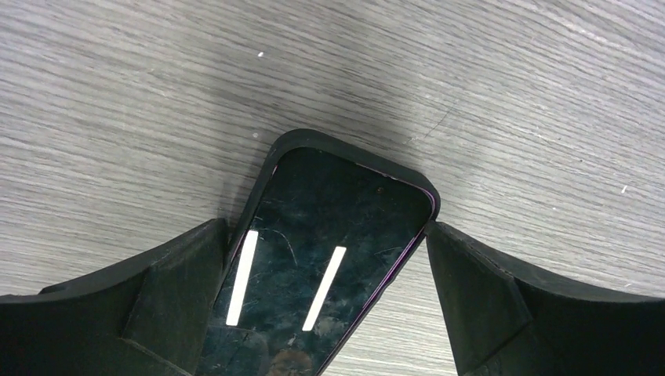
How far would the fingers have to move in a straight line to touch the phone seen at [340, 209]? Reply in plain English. The phone seen at [340, 209] is located 2 cm from the end effector's fingertips.
